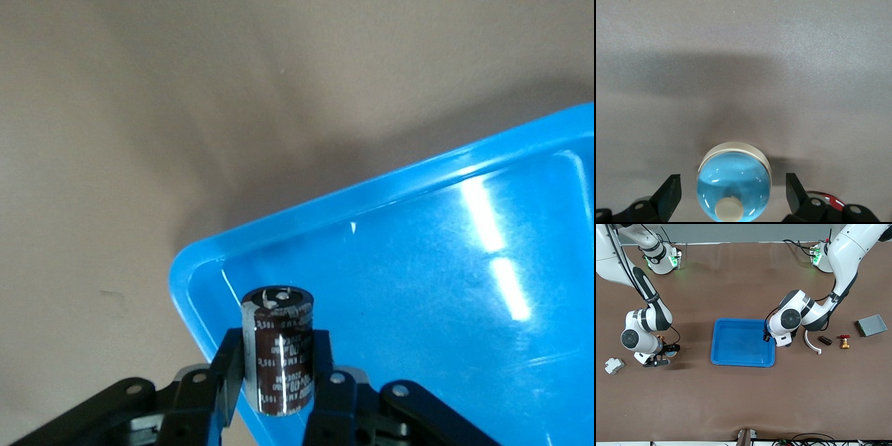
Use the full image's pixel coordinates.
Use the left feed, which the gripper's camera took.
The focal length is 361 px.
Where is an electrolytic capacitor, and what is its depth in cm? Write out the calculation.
Position in the image: (277, 351)
Edges: (277, 286), (279, 415)
Apparent size = sqrt((279 - 277)^2 + (415 - 286)^2) = 129 px
Physical size: about 5.1 cm
Distance = focal length * physical size / apparent size = 361 * 5.1 / 129 = 14.3 cm
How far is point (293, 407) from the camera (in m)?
0.141
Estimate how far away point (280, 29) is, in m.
0.184
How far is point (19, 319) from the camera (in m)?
0.306
